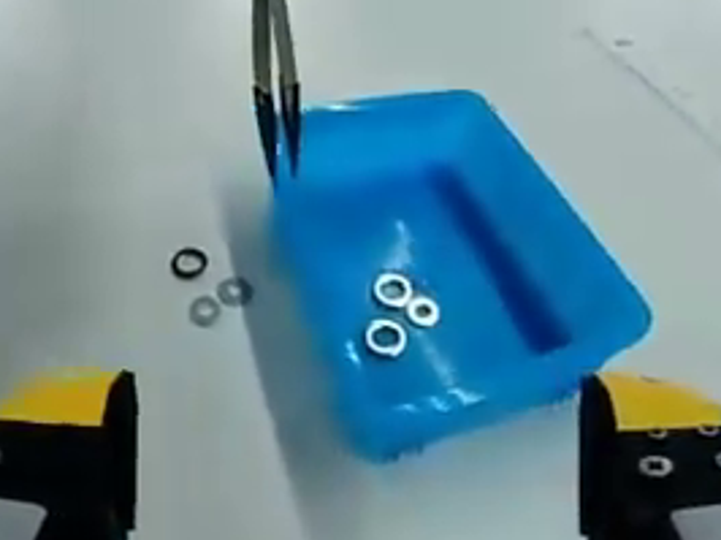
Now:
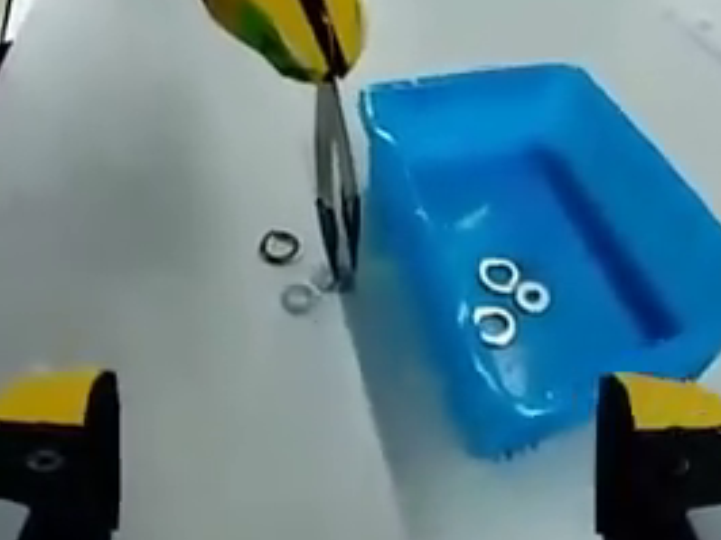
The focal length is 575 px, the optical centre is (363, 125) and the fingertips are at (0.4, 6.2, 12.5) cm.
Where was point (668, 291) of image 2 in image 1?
[558, 306]
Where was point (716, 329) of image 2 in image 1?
[600, 343]
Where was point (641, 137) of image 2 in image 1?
[532, 162]
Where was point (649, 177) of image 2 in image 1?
[539, 200]
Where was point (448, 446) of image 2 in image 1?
[338, 450]
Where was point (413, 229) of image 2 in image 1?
[313, 246]
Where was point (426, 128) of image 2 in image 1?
[333, 151]
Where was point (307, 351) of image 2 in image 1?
[212, 359]
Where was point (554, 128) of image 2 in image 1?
[454, 153]
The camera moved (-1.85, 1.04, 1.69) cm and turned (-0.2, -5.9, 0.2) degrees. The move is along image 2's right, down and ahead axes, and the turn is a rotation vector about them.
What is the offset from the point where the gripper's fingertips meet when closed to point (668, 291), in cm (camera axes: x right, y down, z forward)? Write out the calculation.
In image 1: (558, 306)
Lens distortion: too large to triangulate
Depth by eye ≈ 21.7 cm
Right of the camera ≈ 13.2 cm
Down from the camera ≈ 7.2 cm
From the fingertips = (right, down, depth) - fingertips = (13.2, 7.2, 21.7) - (0.4, 6.2, 12.5) = (12.8, 1.0, 9.2) cm
Is that point where the fingertips would close? no
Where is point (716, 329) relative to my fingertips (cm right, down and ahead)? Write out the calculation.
In image 1: (600, 343)
Lens distortion: too large to triangulate
Depth by eye ≈ 15.9 cm
Right of the camera ≈ 12.0 cm
Down from the camera ≈ 6.9 cm
From the fingertips = (right, down, depth) - fingertips = (12.0, 6.9, 15.9) - (0.4, 6.2, 12.5) = (11.6, 0.7, 3.4) cm
Is that point where the fingertips would close? no
